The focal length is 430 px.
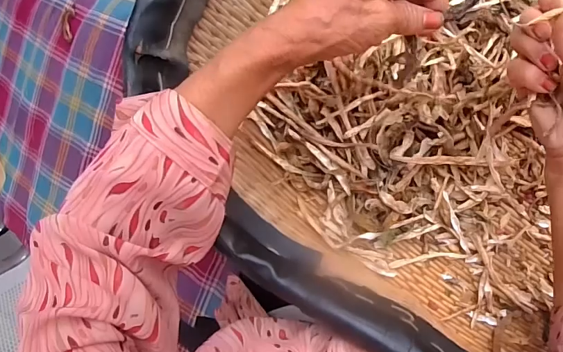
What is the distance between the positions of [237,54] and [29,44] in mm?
644

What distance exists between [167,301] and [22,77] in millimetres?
616

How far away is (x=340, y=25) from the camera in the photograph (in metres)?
0.233

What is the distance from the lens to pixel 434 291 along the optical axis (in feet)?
1.319

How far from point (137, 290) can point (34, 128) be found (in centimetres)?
57.0

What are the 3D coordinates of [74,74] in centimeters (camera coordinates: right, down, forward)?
(-32.9, -14.1, 59.5)

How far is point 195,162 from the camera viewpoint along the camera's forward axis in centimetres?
24.9

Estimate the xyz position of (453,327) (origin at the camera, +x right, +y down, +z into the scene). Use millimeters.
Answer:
(163, 157, 387)

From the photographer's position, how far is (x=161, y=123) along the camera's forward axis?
0.796 ft

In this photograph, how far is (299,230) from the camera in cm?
40.3

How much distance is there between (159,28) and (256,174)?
0.543 ft

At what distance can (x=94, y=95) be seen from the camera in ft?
1.929

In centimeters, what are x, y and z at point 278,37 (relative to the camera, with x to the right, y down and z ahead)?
(-0.4, -7.7, 23.4)

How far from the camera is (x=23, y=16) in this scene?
2.170 feet

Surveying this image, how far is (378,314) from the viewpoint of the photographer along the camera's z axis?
0.967 ft

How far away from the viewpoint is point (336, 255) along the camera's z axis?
398 mm
